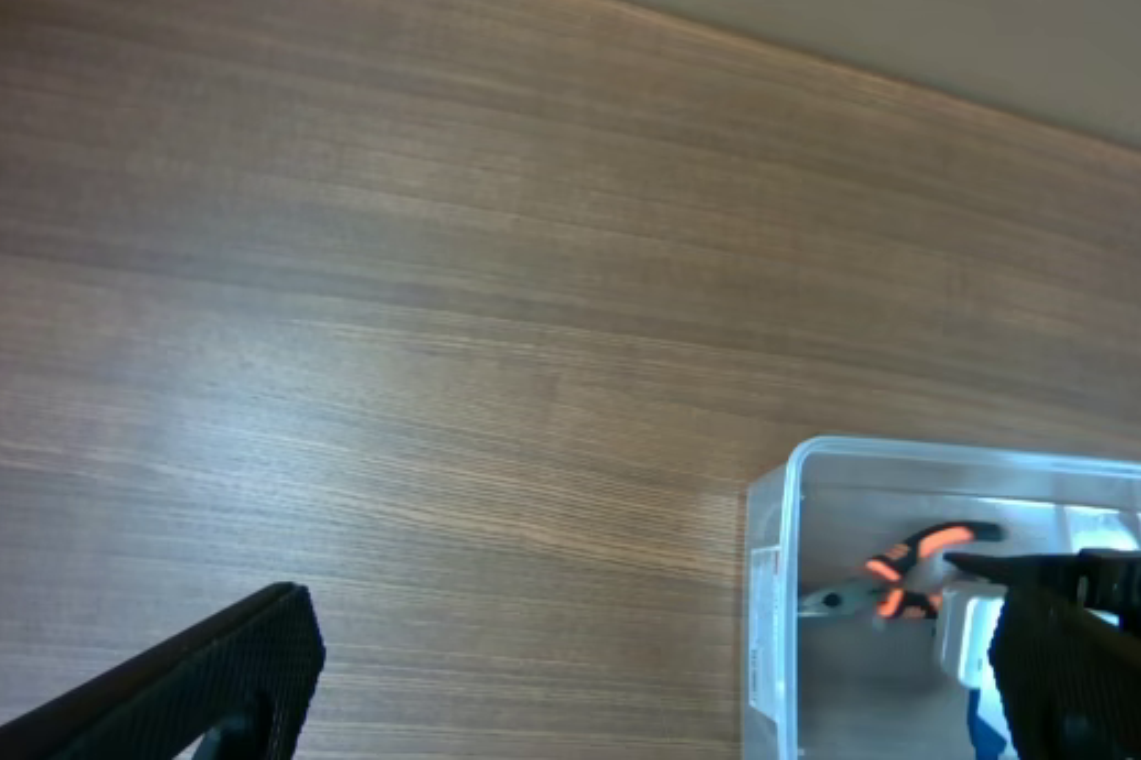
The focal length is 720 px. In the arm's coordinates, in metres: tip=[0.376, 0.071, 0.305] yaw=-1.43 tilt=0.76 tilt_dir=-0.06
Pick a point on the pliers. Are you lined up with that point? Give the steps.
Pliers: pixel (873, 591)
Going straight down, the gripper lands at: (553, 581)
Error right in the image ≈ 0.189 m
Error up in the image ≈ -0.006 m
Image right, in the arm's axes = (cos(yaw), sin(yaw)) = (cos(-1.43), sin(-1.43)) = (0.140, -0.990)
Image up, in the arm's axes = (-sin(yaw), cos(yaw)) = (0.990, 0.140)
Move = error right × image right + error up × image up = 0.189 × (0.140, -0.990) + (-0.006) × (0.990, 0.140) = (0.021, -0.188) m
Target = tip + move = (0.376, 0.071) + (0.021, -0.188) = (0.397, -0.117) m
Distance to move = √(0.021² + (-0.188)²) = 0.189 m
Lined up (within 0.02 m)? 0.189 ≥ 0.02, so no
